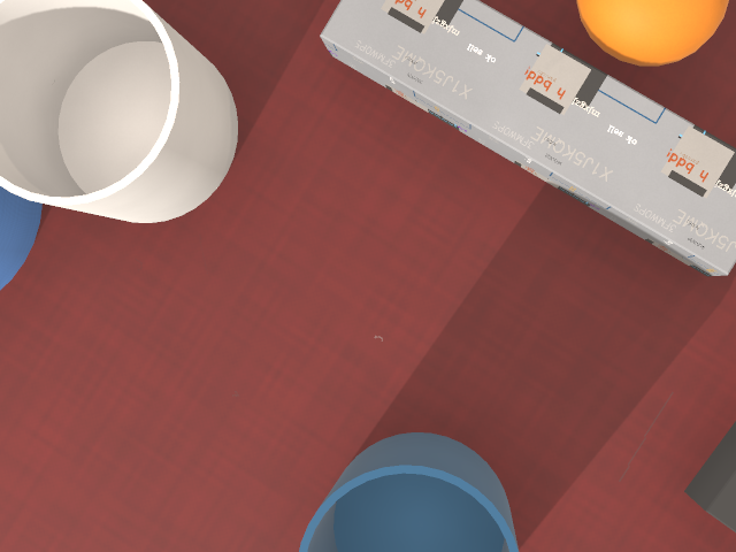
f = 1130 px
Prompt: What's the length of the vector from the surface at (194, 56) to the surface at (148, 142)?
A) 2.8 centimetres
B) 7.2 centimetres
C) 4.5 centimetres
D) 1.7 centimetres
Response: B)

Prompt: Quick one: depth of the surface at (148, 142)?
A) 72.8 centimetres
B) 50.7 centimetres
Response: B)

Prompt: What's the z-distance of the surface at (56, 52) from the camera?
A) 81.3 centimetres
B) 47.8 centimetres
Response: B)

